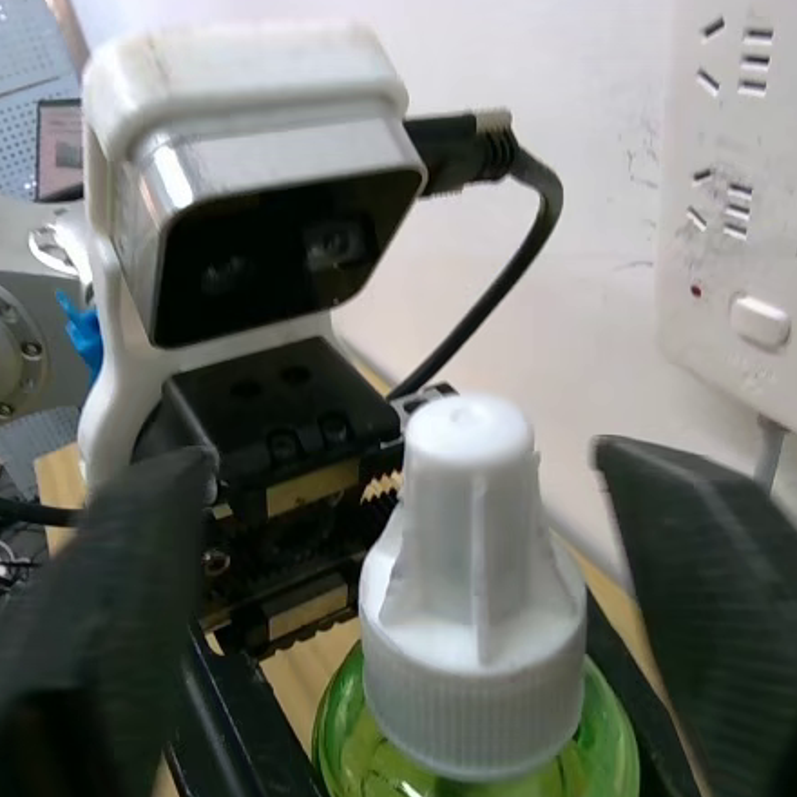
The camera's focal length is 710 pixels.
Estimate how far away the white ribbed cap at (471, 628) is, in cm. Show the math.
Actual size ≈ 4.6 cm
Edge pixels: (471, 395), (471, 779)
Apparent size = 779 − 395 = 384 px
Distance = focal length × actual size / apparent size = 710 × 4.6 / 384 = 8.5 cm
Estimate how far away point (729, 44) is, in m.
0.189
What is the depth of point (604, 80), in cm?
26.9
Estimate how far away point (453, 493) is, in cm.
7.5
